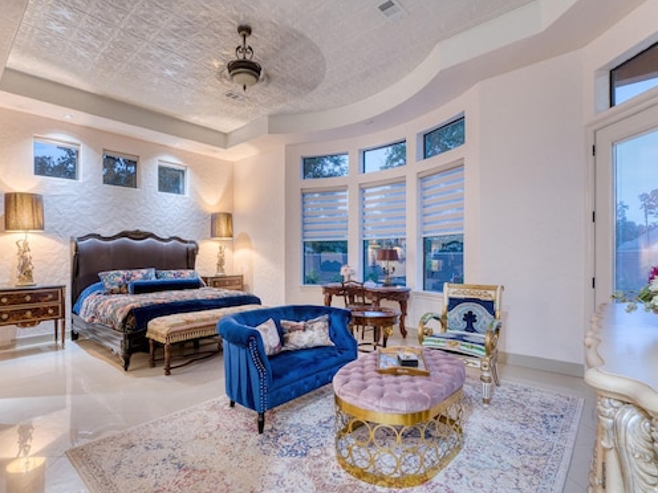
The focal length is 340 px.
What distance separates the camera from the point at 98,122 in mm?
5126

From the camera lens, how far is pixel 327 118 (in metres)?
5.93

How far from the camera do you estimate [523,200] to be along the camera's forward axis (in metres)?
4.14

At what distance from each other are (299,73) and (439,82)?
1.81 m

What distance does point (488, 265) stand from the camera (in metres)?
4.35

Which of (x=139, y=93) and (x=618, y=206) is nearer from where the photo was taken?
(x=618, y=206)

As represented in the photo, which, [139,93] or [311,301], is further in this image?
[311,301]

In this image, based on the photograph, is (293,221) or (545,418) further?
(293,221)

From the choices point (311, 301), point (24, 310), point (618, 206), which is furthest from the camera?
point (311, 301)

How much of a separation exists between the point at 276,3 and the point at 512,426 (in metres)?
4.20

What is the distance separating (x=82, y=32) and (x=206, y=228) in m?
3.94

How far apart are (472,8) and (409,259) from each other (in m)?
3.34

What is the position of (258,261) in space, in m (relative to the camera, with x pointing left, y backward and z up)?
(1.53, -7.09, -0.34)

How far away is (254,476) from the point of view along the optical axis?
6.49 ft

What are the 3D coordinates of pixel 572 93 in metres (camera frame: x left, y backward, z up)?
(-2.53, -3.89, 1.60)

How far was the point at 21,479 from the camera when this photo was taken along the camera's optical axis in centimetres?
184

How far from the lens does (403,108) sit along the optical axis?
5.12 meters

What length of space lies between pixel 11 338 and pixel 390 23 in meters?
6.38

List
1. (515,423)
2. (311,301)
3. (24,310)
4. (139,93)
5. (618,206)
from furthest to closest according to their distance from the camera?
1. (311,301)
2. (139,93)
3. (24,310)
4. (618,206)
5. (515,423)

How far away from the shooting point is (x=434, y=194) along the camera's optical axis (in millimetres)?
5443

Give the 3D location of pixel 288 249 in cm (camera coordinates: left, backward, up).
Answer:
(83, -669, -8)

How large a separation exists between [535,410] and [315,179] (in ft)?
16.4

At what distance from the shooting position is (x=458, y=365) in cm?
260
